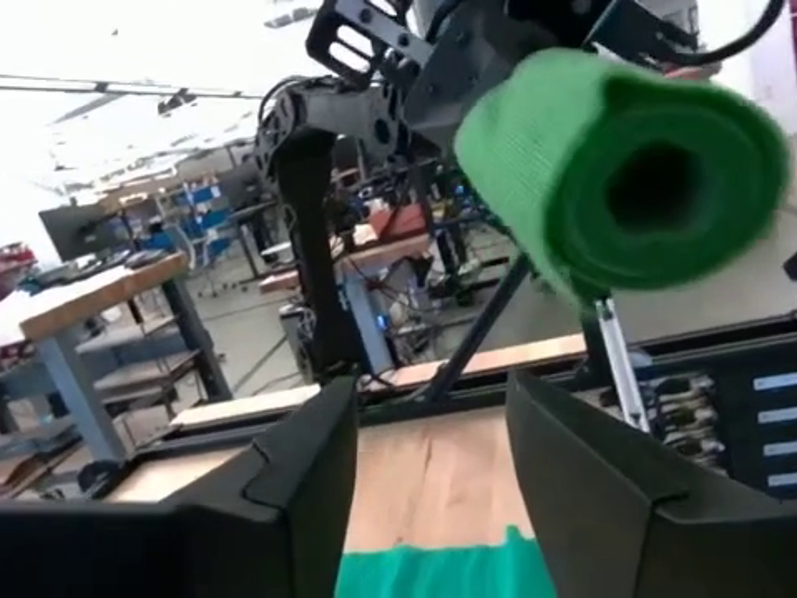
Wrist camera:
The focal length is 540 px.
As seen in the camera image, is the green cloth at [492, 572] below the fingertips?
yes

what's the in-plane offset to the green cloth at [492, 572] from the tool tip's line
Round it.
0.08m to the right; 0.30m down

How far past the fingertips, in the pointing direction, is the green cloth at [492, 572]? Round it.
0.24m

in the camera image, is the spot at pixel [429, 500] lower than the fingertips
yes

